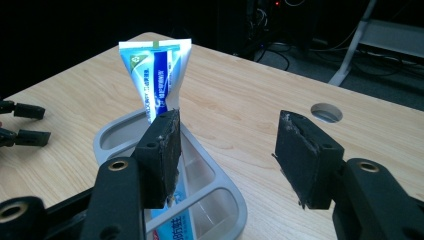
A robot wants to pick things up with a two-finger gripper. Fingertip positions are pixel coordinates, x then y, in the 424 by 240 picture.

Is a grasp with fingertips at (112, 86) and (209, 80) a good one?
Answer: Yes

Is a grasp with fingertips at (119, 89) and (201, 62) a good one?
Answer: Yes

